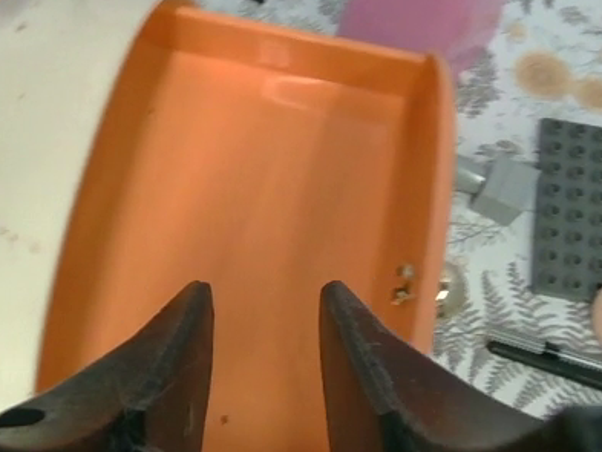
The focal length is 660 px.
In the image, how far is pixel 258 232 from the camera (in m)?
0.262

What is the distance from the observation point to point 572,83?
49.7 centimetres

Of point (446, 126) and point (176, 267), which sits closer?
point (446, 126)

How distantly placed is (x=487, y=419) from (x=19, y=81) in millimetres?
177

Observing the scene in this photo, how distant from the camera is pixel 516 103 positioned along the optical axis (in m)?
0.490

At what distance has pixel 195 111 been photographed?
10.71 inches

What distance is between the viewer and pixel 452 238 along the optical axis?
45.3 centimetres

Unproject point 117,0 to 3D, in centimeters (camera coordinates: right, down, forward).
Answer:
(-6.3, -7.7, 22.2)

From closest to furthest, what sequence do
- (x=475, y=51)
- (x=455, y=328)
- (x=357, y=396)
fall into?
(x=357, y=396), (x=455, y=328), (x=475, y=51)

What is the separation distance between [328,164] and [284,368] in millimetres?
83

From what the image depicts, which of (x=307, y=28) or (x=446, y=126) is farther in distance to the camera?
(x=307, y=28)

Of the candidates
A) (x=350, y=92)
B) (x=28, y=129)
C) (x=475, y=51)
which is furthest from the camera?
(x=475, y=51)

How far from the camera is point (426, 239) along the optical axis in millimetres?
209

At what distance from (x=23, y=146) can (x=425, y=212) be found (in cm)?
12.5

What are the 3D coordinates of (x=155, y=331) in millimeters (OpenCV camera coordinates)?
(-24, 17, 108)

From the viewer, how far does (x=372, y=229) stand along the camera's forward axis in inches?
10.32

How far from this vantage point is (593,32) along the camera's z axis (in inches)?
20.19

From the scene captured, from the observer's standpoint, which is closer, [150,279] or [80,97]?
[80,97]

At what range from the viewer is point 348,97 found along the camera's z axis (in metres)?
0.276

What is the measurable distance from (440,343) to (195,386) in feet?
1.115

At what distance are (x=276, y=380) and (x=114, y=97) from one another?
117mm

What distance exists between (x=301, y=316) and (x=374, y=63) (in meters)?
0.103

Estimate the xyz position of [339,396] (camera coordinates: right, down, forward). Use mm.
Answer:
(5, 25, 97)
